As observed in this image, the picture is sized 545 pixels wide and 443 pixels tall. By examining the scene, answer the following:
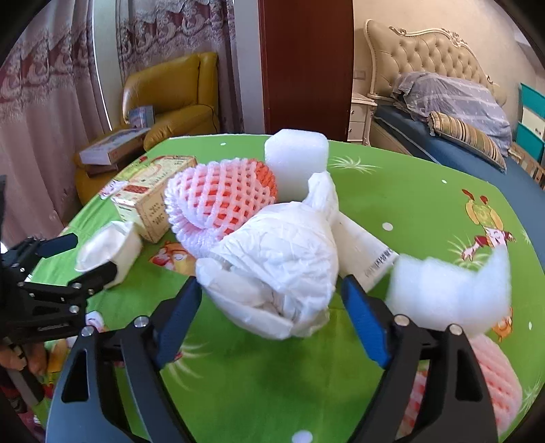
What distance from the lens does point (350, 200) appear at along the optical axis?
0.228 meters

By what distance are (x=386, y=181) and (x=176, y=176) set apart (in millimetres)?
256

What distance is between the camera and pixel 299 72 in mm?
490

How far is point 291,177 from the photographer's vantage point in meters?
0.202

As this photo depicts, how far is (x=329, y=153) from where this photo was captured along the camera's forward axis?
317mm

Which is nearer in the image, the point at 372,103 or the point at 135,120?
the point at 135,120

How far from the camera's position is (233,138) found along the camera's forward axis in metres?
0.388

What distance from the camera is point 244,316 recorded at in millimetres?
97

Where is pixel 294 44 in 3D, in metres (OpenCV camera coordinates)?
(0.062, -0.507, 0.426)

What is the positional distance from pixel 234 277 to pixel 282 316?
0.101 ft

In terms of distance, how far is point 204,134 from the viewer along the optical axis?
1120 millimetres

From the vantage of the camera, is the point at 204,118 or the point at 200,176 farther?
the point at 204,118

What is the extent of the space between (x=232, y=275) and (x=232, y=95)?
1656 mm

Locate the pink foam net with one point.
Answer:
(217, 200)

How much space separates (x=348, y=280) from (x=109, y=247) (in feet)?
0.651

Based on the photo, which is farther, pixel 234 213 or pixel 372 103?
pixel 372 103

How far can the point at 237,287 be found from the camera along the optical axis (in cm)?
10.0

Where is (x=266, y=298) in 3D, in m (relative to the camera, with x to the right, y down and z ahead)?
(-0.003, 0.036, 0.099)
